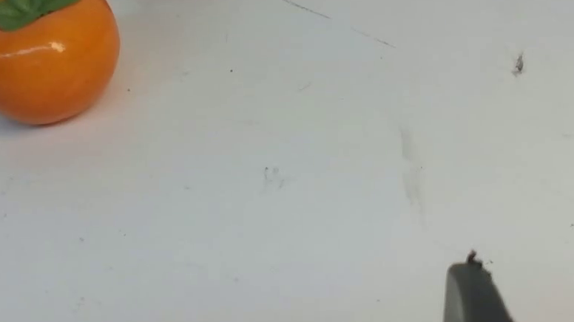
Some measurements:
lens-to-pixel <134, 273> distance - 277 millimeters.
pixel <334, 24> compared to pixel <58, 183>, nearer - Pixel <58, 183>.
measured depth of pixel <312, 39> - 384 millimeters.
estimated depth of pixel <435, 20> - 386 millimeters.
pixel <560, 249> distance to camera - 266 millimeters.
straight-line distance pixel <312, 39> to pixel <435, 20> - 71 millimeters.
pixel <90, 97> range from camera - 337 millimeters.
